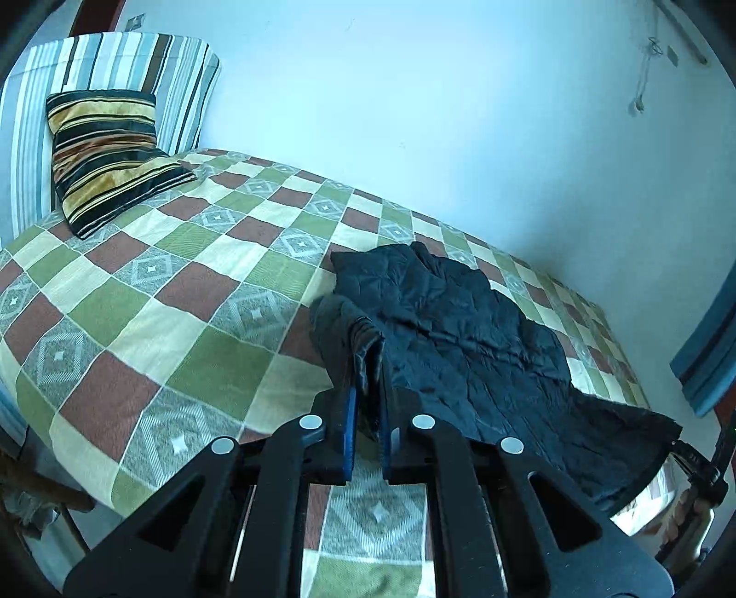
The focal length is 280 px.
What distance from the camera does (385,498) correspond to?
0.766 feet

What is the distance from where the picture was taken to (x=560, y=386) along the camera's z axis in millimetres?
441

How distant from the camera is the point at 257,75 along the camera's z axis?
28.86 inches

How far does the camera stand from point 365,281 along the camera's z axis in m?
0.462

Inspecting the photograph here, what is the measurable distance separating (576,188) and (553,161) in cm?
14.9

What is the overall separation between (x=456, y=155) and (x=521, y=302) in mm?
525

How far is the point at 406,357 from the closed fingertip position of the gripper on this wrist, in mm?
255

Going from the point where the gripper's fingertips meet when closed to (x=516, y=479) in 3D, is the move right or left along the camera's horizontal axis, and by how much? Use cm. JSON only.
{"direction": "right", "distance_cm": 3.6}

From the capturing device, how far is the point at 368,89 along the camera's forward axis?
0.749 m

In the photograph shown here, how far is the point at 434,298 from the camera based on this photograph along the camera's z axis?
0.492 m

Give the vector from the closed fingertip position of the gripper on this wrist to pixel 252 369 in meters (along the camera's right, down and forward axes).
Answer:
(-0.135, 0.048, 0.174)

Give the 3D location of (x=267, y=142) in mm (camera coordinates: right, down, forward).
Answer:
(-369, -568, 881)

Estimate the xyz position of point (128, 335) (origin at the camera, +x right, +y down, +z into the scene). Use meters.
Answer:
(-0.297, 0.046, 0.256)

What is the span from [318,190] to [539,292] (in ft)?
2.547

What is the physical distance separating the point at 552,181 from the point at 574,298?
1.562 ft

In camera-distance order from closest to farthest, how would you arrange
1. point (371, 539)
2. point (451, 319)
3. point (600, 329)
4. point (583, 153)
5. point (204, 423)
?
point (371, 539), point (204, 423), point (451, 319), point (583, 153), point (600, 329)

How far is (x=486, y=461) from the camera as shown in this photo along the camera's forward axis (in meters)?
0.066

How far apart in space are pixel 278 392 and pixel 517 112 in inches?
40.69

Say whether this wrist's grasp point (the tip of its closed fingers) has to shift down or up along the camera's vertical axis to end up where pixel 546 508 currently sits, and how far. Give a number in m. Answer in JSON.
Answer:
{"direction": "down", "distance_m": 0.018}

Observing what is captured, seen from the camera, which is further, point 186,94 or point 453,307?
point 186,94

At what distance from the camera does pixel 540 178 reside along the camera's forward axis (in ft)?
2.691

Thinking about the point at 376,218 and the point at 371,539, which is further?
the point at 376,218

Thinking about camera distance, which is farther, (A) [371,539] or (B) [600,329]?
(B) [600,329]

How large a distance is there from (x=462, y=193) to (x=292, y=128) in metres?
0.644

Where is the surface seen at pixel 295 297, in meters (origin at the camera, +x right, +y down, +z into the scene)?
(-0.113, -0.001, 0.433)

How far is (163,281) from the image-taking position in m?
0.345

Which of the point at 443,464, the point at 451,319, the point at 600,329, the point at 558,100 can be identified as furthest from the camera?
the point at 600,329
